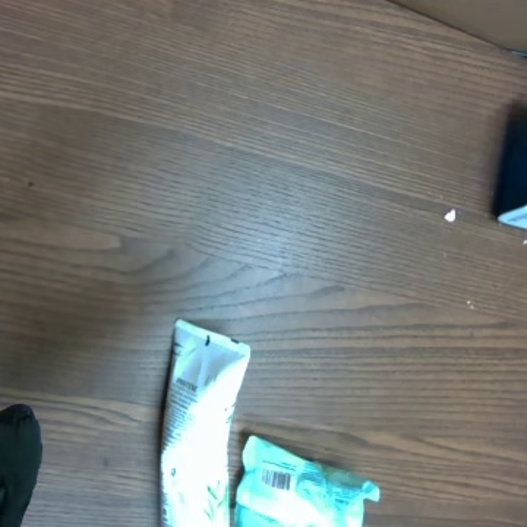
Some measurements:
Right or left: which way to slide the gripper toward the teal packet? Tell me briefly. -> Right!
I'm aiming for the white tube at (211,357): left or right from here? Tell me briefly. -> Looks like left.
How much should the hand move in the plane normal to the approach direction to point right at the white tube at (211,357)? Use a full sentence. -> The gripper should go 4.8 cm to the left and 13.4 cm down.
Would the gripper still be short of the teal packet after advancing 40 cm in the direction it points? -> no
